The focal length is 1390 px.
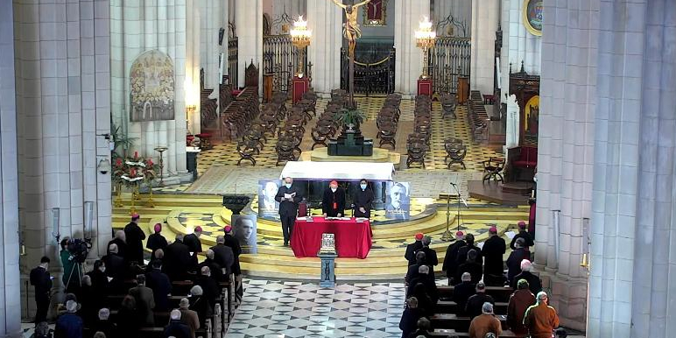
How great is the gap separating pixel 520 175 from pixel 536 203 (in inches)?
351

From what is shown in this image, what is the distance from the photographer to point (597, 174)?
18.3 m

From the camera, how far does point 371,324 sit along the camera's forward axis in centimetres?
2239

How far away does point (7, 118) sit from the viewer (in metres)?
19.4

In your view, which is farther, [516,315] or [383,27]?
[383,27]

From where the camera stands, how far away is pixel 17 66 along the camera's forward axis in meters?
21.6

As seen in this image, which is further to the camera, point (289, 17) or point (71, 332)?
point (289, 17)

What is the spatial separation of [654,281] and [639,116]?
6.93ft

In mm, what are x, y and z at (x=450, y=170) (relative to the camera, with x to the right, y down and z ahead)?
(2850, 33, 35164)

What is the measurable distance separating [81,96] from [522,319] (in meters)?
7.95

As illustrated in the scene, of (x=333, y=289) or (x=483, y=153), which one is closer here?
(x=333, y=289)

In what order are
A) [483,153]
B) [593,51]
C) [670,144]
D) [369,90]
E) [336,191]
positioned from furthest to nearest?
[369,90] → [483,153] → [336,191] → [593,51] → [670,144]

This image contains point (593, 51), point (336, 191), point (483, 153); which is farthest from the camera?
point (483, 153)

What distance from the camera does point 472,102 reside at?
4445 centimetres

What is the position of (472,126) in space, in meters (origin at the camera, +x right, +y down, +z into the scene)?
(4.06, -1.28, 41.95)

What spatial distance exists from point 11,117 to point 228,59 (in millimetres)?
28053

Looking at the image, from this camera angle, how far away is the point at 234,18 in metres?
50.1

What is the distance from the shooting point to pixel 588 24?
21.3 m

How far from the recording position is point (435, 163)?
119 feet

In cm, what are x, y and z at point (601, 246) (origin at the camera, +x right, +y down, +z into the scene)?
(349, 103, 1843)

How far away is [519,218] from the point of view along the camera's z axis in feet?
96.1

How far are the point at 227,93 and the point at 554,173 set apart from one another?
22879 millimetres

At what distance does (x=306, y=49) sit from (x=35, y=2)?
30.5 metres
